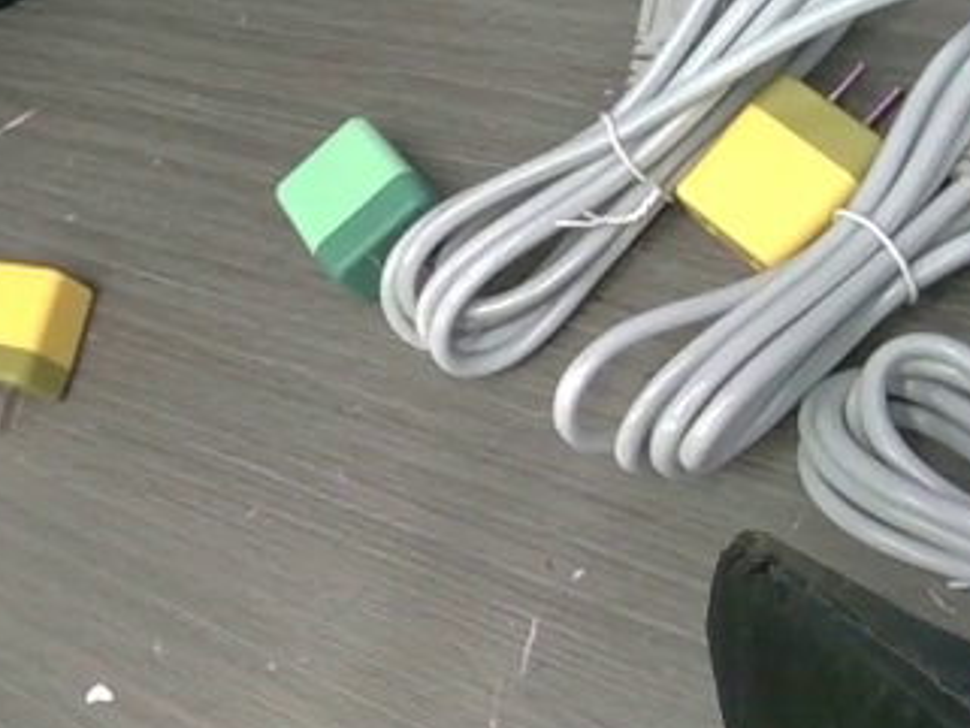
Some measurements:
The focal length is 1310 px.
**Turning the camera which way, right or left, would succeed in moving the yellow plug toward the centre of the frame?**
right

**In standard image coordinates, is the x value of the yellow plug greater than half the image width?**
yes

